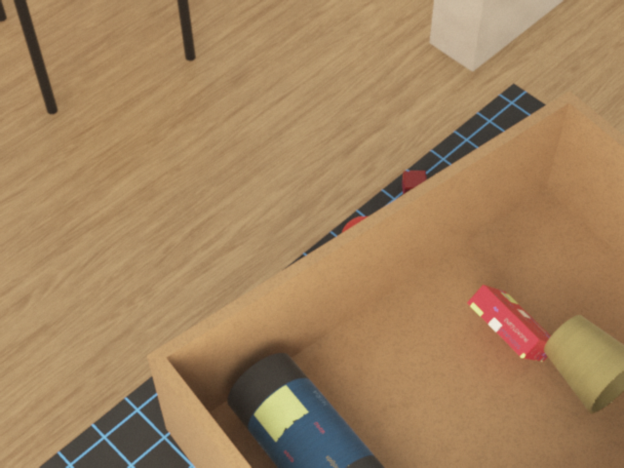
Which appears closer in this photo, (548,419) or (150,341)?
(548,419)

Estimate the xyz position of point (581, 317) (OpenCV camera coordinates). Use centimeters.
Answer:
(30.8, 9.5, 125.4)

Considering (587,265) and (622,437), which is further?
(587,265)

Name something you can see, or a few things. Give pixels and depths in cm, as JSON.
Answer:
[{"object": "box", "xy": [511, 322], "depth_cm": 124.6}]

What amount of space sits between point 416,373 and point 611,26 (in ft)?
6.174

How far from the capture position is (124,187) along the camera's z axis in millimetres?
2595

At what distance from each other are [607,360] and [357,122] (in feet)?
5.168

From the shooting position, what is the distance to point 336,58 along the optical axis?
9.306 ft

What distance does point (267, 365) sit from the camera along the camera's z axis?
119.8 cm

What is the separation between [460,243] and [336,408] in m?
0.278

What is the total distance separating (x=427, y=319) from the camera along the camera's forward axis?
1332mm

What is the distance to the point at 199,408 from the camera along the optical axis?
1.080 meters

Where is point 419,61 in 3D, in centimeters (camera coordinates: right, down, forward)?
(27.8, -44.4, 282.8)

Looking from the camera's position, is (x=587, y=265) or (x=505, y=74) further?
(x=505, y=74)

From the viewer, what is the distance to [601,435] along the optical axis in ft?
4.069

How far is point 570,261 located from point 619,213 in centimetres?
8.8

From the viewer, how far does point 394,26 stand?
9.528ft

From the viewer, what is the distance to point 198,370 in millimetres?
1176
